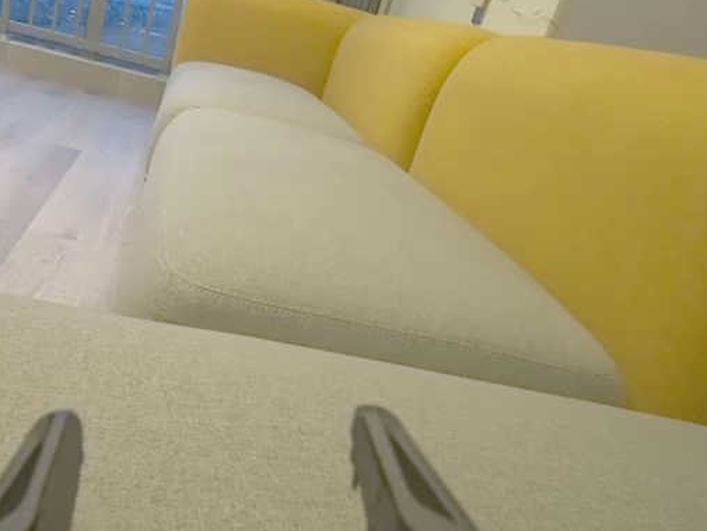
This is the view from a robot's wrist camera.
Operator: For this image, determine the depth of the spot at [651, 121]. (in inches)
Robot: The depth is 39.8 in.
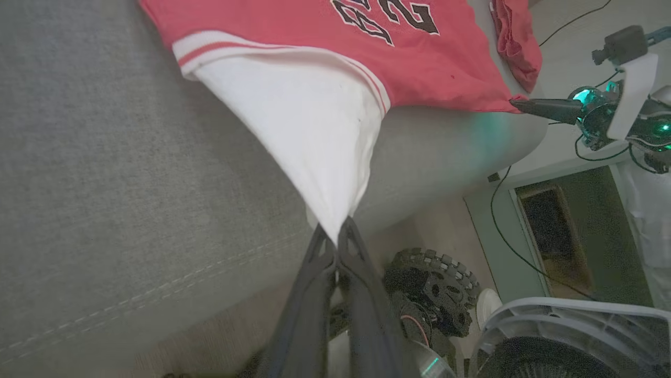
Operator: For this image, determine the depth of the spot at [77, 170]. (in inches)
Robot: The depth is 4.6 in.
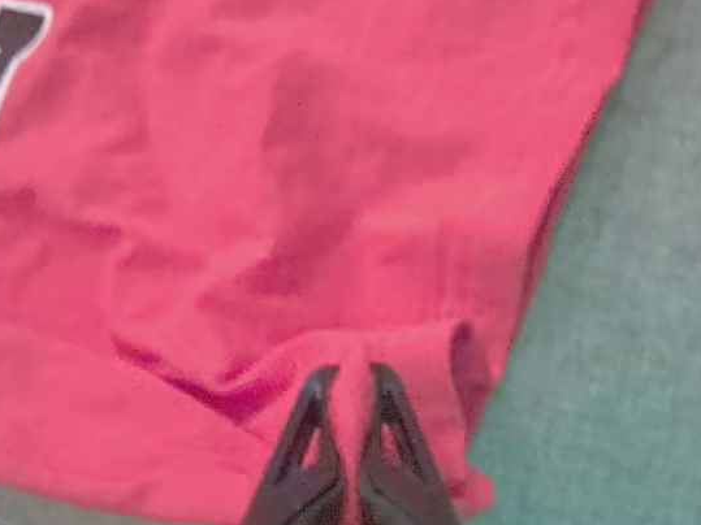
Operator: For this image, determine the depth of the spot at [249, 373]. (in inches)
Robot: The depth is 5.3 in.
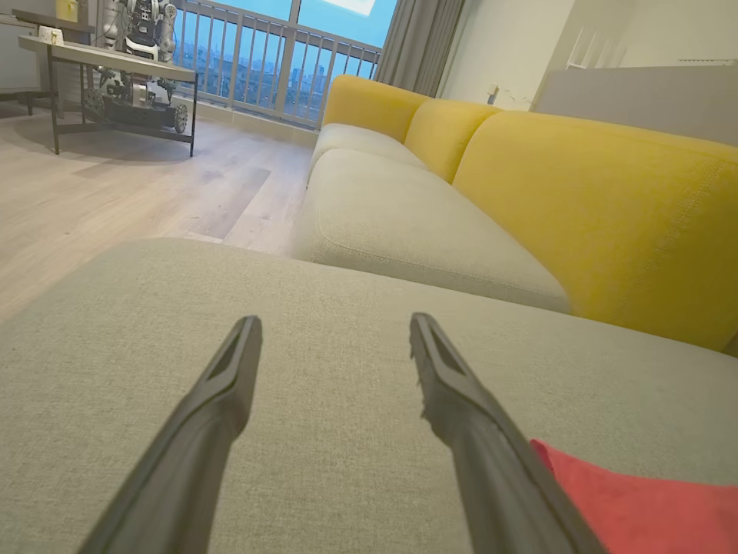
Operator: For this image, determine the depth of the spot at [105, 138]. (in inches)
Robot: The depth is 81.5 in.
